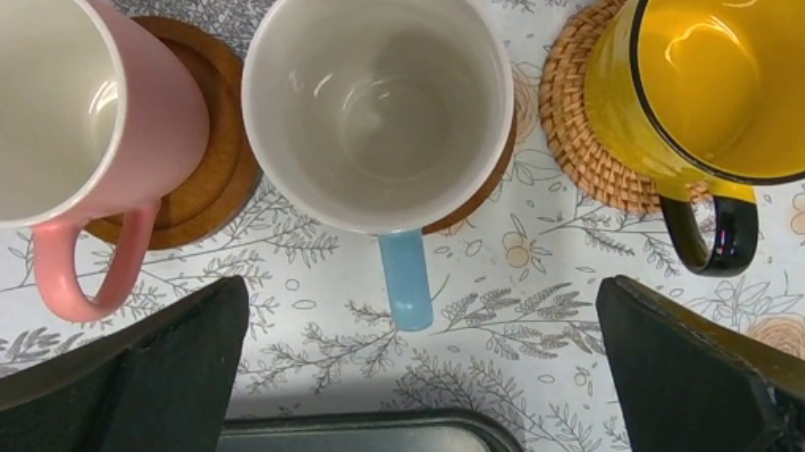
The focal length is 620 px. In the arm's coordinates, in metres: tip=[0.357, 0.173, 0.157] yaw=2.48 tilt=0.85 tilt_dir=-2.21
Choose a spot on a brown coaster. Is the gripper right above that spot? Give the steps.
Brown coaster: at (221, 184)
Going straight down, the gripper lands at: (428, 270)
Offset right in the picture ≈ -0.099 m
Offset up in the picture ≈ 0.031 m
Picture right, in the arm's axes = (cos(yaw), sin(yaw)) = (cos(2.48), sin(2.48)) = (-0.789, 0.614)
Picture up, in the arm's axes = (-sin(yaw), cos(yaw)) = (-0.614, -0.789)
Move = offset right × picture right + offset up × picture up = -0.099 × (-0.789, 0.614) + 0.031 × (-0.614, -0.789) = (0.059, -0.085) m
Goal = tip + move = (0.357, 0.173) + (0.059, -0.085) = (0.416, 0.088) m
Length of the move = √(0.059² + (-0.085)²) = 0.103 m
Lined up (within 0.02 m)? 0.103 ≥ 0.02, so no
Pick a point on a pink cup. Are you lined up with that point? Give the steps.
Pink cup: at (59, 119)
Going straight down, the gripper lands at: (428, 270)
Offset right in the picture ≈ -0.156 m
Offset up in the picture ≈ 0.057 m
Picture right, in the arm's axes = (cos(yaw), sin(yaw)) = (cos(2.48), sin(2.48)) = (-0.789, 0.614)
Picture up, in the arm's axes = (-sin(yaw), cos(yaw)) = (-0.614, -0.789)
Move = offset right × picture right + offset up × picture up = -0.156 × (-0.789, 0.614) + 0.057 × (-0.614, -0.789) = (0.088, -0.141) m
Goal = tip + move = (0.357, 0.173) + (0.088, -0.141) = (0.445, 0.032) m
Length of the move = √(0.088² + (-0.141)²) = 0.166 m
Lined up (within 0.02 m)? 0.166 ≥ 0.02, so no
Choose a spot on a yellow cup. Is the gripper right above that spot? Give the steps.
Yellow cup: at (742, 72)
Going straight down, the gripper lands at: (428, 270)
Offset right in the picture ≈ 0.139 m
Offset up in the picture ≈ 0.080 m
Picture right, in the arm's axes = (cos(yaw), sin(yaw)) = (cos(2.48), sin(2.48)) = (-0.789, 0.614)
Picture up, in the arm's axes = (-sin(yaw), cos(yaw)) = (-0.614, -0.789)
Move = offset right × picture right + offset up × picture up = 0.139 × (-0.789, 0.614) + 0.080 × (-0.614, -0.789) = (-0.159, 0.022) m
Goal = tip + move = (0.357, 0.173) + (-0.159, 0.022) = (0.198, 0.195) m
Length of the move = √((-0.159)² + 0.022²) = 0.161 m
Lined up (within 0.02 m)? 0.161 ≥ 0.02, so no
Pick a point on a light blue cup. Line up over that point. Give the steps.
Light blue cup: at (376, 95)
Going straight down, the gripper lands at: (428, 270)
Offset right in the picture ≈ -0.026 m
Offset up in the picture ≈ 0.071 m
Picture right, in the arm's axes = (cos(yaw), sin(yaw)) = (cos(2.48), sin(2.48)) = (-0.789, 0.614)
Picture up, in the arm's axes = (-sin(yaw), cos(yaw)) = (-0.614, -0.789)
Move = offset right × picture right + offset up × picture up = -0.026 × (-0.789, 0.614) + 0.071 × (-0.614, -0.789) = (-0.023, -0.072) m
Goal = tip + move = (0.357, 0.173) + (-0.023, -0.072) = (0.334, 0.101) m
Length of the move = √((-0.023)² + (-0.072)²) = 0.076 m
Already lined up (within 0.02 m)? 0.076 ≥ 0.02, so no
